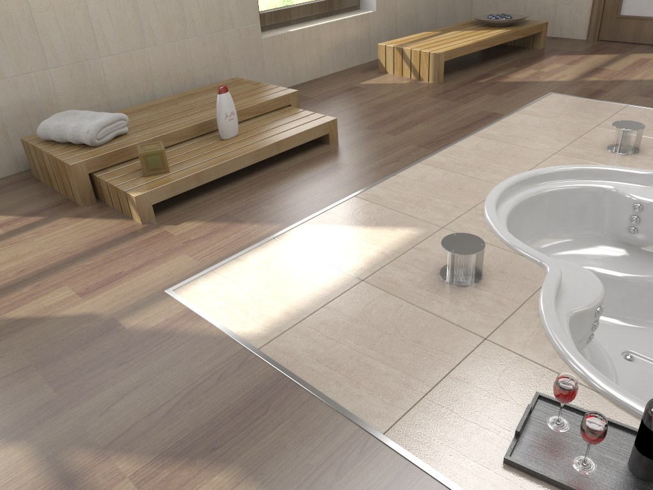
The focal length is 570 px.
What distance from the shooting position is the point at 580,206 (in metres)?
2.76

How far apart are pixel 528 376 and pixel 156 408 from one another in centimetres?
104

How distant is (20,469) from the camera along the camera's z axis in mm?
1416

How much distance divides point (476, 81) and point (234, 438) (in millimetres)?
3482

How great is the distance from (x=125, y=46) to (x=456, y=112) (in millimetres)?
2072

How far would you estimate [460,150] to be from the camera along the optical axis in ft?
9.99

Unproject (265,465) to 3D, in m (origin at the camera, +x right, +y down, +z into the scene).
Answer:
(-0.15, 0.54, 1.38)

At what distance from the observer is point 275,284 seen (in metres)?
2.05

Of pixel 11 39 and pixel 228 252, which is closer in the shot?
pixel 228 252

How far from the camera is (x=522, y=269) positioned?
2.04 metres

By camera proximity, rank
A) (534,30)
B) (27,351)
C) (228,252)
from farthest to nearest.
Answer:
(534,30) → (228,252) → (27,351)

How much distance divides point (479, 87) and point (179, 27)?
2098 millimetres

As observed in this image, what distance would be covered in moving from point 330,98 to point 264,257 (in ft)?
7.04

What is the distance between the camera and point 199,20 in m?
3.67

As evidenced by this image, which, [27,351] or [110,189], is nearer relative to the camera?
[27,351]

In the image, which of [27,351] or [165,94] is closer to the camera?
[27,351]

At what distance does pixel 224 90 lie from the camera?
9.56 ft

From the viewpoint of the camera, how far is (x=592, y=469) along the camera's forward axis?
4.26 ft

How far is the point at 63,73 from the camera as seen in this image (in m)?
3.17

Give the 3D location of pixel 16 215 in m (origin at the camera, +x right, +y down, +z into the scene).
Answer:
(-1.48, -0.14, 2.70)

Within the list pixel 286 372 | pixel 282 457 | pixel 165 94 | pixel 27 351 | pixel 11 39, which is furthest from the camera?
pixel 165 94

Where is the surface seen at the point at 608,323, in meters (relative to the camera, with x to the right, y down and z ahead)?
(1.36, 0.38, 2.73)

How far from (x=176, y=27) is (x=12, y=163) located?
1.30m
